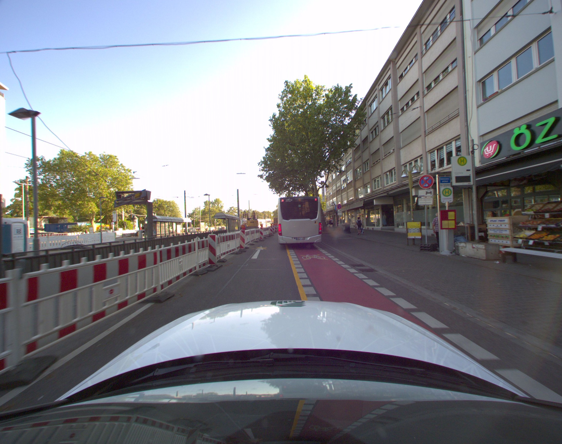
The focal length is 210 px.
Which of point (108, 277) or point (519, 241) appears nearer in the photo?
point (108, 277)

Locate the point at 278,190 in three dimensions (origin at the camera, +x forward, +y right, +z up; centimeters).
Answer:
(3883, -125, 545)

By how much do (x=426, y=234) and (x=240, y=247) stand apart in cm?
1330

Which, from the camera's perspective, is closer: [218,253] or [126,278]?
[126,278]

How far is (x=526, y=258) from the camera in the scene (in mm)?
6745

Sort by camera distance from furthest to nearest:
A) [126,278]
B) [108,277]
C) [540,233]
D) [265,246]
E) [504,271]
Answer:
[265,246]
[540,233]
[504,271]
[126,278]
[108,277]

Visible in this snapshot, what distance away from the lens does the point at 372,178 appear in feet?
77.3

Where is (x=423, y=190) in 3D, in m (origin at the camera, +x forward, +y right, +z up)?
(11.01, 7.25, 1.57)

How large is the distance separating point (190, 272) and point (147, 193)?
681 cm

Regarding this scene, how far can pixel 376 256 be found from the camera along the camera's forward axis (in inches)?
353

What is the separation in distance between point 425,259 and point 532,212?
4.47 m

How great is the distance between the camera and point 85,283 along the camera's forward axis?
286 centimetres

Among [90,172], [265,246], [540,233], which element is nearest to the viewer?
[540,233]

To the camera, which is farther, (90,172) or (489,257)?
(90,172)

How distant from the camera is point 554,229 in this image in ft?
26.0

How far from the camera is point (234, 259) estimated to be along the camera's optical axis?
9.00 m

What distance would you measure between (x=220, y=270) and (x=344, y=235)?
628 inches

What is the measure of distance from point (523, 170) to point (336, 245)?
8536mm

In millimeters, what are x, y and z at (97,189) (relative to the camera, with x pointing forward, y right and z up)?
(39416, -35113, 5826)

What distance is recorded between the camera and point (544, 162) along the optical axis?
6291mm

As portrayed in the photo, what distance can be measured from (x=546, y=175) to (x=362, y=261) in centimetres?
772

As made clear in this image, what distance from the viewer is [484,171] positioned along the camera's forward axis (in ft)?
28.1

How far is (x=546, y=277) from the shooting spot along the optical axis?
4.77 metres
